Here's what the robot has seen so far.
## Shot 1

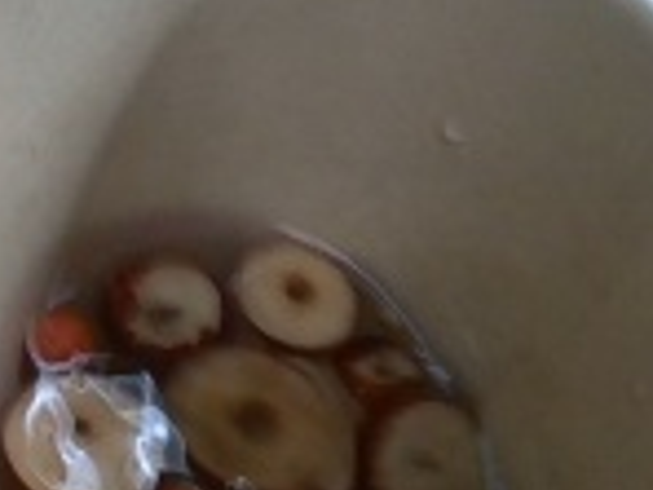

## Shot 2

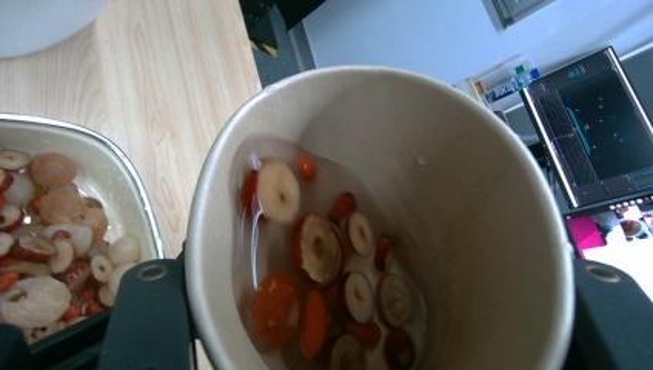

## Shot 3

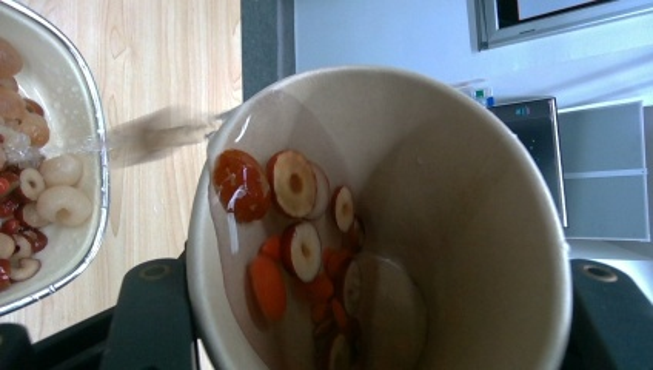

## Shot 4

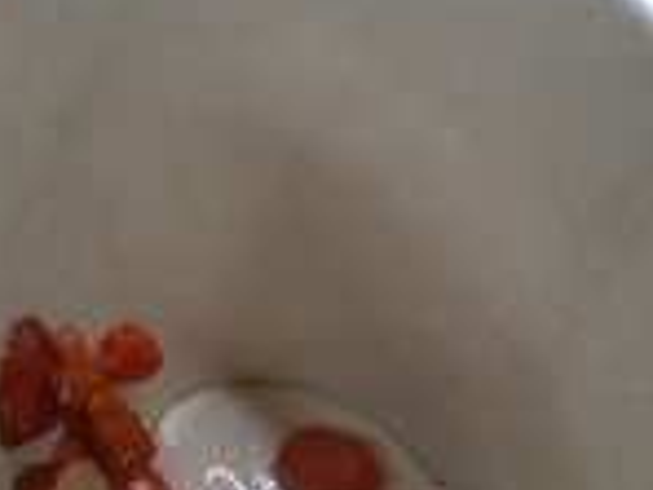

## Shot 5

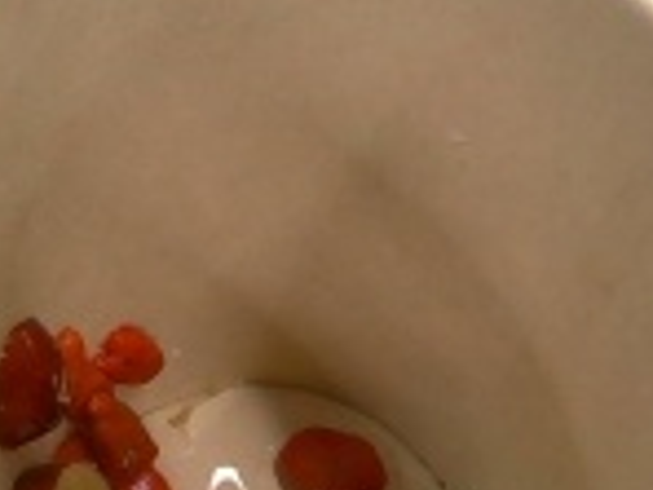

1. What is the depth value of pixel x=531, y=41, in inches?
about 3.8 inches
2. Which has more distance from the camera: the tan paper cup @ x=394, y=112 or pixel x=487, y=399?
pixel x=487, y=399
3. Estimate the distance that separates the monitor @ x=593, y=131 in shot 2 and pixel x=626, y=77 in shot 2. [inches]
about 9.2 inches
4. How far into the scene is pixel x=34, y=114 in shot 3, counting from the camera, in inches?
about 6.6 inches
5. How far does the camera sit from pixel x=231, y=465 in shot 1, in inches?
about 4.5 inches
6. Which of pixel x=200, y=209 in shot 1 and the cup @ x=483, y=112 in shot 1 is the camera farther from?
pixel x=200, y=209 in shot 1
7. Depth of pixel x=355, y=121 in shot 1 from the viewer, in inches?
about 4.7 inches
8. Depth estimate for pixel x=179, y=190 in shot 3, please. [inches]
about 15.0 inches
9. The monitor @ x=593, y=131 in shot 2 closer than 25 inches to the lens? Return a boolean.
false
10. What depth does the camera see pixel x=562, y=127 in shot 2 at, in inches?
about 59.0 inches
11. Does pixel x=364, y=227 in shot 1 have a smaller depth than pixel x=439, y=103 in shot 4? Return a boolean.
false
